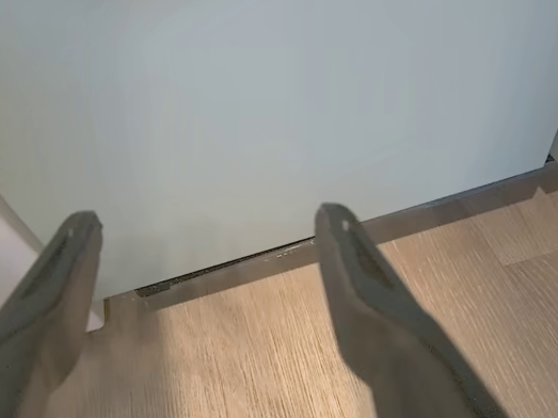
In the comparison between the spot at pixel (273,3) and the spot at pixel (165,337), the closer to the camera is the spot at pixel (273,3).
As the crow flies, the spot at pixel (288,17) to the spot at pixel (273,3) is 1.3 cm.
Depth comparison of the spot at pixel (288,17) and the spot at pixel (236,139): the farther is the spot at pixel (236,139).
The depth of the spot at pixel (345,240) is 9.8 cm.
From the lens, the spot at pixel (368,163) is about 40.9 cm away.
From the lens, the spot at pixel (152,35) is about 26.4 cm away.
